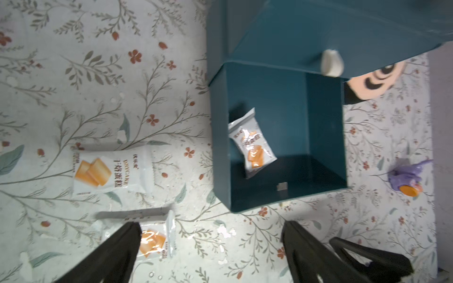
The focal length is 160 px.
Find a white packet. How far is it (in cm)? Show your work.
Pixel: (244, 130)
Opposite edges: (239, 118), (261, 169)
Size in pixels = √((261 - 239)² + (169 - 118)²) = 56 px
Physical size ≈ 7.6 cm
Depth = focal length × physical size / size in pixels = 160 × 7.6 / 56 = 21.7 cm
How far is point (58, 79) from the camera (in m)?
0.178
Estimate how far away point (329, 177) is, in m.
0.248
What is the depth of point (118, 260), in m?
0.077
